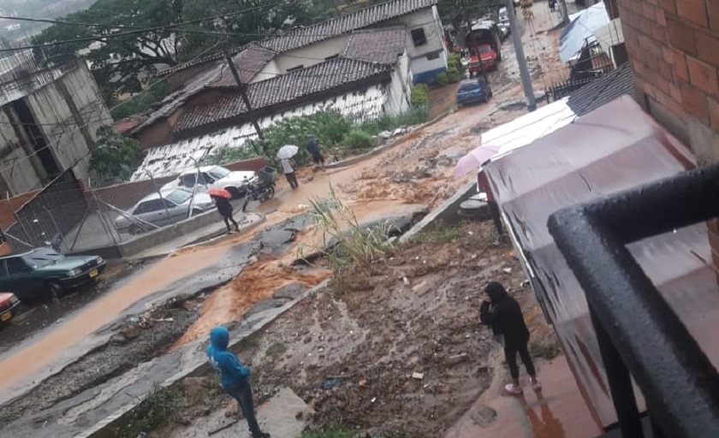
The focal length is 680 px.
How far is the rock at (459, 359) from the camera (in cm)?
821.9
